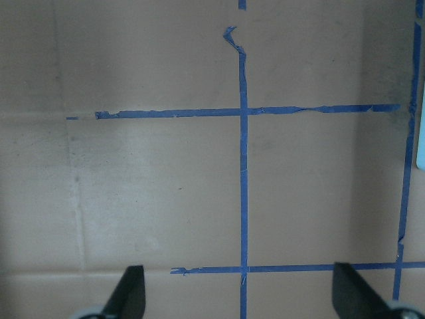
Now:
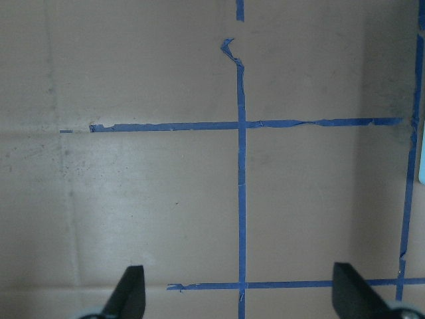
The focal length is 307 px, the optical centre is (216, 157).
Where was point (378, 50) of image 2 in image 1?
[377, 38]
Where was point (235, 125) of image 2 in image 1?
[237, 112]
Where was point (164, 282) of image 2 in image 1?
[167, 266]
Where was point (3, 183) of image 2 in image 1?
[11, 169]
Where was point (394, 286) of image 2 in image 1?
[393, 270]
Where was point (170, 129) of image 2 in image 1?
[174, 115]
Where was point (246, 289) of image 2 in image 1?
[248, 273]
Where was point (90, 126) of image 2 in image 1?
[96, 113]
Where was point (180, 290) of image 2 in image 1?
[184, 274]
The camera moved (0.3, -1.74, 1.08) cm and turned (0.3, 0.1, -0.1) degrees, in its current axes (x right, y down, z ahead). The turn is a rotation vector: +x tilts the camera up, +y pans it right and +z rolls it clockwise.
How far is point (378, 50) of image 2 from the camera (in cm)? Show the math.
In image 1: (377, 38)
Lens distortion: small
Without the rotation = (377, 38) rotated by (-0.3, -0.1, 0.1) degrees = (376, 40)
Shift in y = 40 - 50 = -10 px
Pixels from centre = 40 - 157 = -117 px
Depth = (focal length * move down - pixels from centre * move ahead) / shift = (307 * (-1.74) - (-117) * 1.08) / (-10) = (-534.18 - (-126.36)) / (-10) = -407.82 / (-10) = 40.8 cm
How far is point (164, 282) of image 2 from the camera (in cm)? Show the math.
In image 1: (167, 266)
Lens distortion: small
Without the rotation = (167, 266) rotated by (-0.3, -0.1, 0.1) degrees = (166, 268)
Shift in y = 268 - 282 = -14 px
Pixels from centre = 268 - 157 = 111 px
Depth = (focal length * move down - pixels from centre * move ahead) / shift = (307 * (-1.74) - 111 * 1.08) / (-14) = (-534.18 - 119.88) / (-14) = -654.06 / (-14) = 46.7 cm
